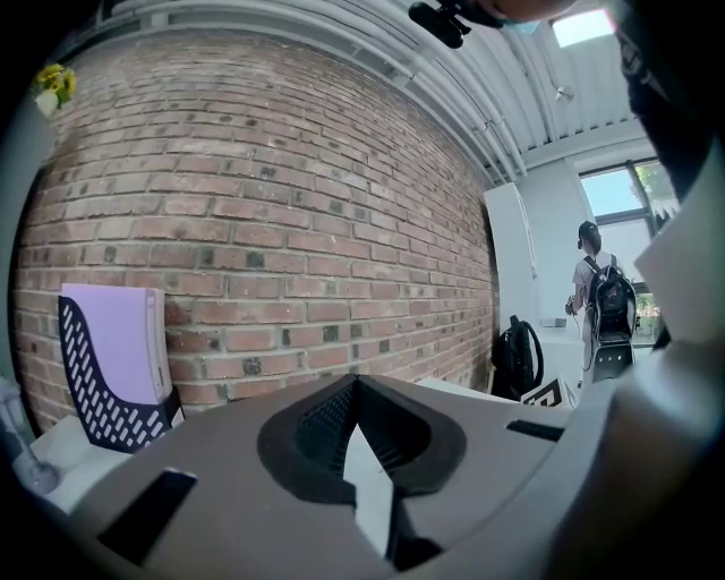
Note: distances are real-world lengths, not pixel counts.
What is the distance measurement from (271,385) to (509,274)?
148.4 centimetres

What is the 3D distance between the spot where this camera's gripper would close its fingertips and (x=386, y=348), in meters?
0.446

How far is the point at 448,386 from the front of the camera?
1.802ft

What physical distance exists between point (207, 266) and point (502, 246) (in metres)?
1.606

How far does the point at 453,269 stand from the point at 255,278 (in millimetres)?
844

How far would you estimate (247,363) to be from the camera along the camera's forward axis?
31.7 cm

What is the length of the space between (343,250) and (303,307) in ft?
0.622

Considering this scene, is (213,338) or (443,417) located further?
(213,338)

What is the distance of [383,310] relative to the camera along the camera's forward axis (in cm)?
52.9

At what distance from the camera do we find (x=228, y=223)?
12.22 inches

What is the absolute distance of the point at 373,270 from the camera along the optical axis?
20.41 inches

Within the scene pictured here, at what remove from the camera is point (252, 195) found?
0.339 m

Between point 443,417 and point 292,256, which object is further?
point 292,256

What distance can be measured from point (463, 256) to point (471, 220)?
38.0 cm

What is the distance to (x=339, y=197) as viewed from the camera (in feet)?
1.542

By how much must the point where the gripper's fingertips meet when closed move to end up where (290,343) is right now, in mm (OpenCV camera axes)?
(-173, 74, 263)

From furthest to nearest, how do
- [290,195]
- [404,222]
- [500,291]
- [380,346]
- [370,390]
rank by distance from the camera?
1. [500,291]
2. [404,222]
3. [380,346]
4. [290,195]
5. [370,390]

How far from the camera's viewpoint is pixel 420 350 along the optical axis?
24.45 inches

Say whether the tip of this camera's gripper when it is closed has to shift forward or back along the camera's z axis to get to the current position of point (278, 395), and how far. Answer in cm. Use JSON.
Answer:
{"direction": "back", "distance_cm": 4.1}

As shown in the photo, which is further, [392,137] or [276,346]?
[392,137]

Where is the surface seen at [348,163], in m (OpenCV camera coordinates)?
(-0.044, -0.422, 0.496)

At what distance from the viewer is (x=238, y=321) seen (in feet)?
1.036

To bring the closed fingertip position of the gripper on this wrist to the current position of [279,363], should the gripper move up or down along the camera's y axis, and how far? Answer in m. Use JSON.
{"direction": "down", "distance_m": 0.117}

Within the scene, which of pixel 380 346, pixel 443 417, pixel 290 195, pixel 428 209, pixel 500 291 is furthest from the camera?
pixel 500 291

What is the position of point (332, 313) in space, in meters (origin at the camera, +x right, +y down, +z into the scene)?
(-0.075, 0.062, 0.436)

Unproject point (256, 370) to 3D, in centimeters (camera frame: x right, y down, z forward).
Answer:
(-23.3, 18.2, 32.5)

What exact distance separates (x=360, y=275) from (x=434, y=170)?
82.6 centimetres
